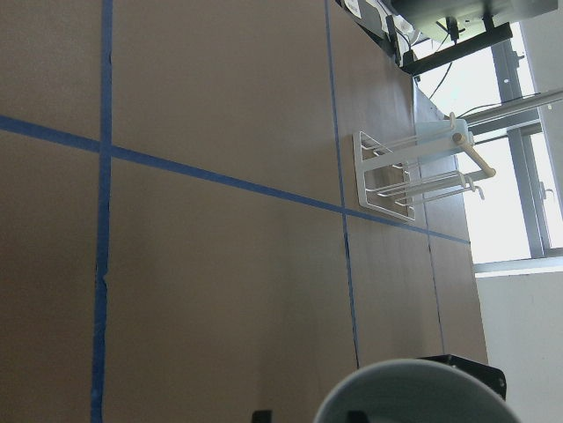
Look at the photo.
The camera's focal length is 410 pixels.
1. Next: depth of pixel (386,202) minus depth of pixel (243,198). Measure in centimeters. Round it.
33 cm
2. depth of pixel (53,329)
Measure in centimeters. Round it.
27 cm
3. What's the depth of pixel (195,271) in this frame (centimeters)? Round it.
38 cm
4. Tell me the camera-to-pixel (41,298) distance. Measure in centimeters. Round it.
27 cm
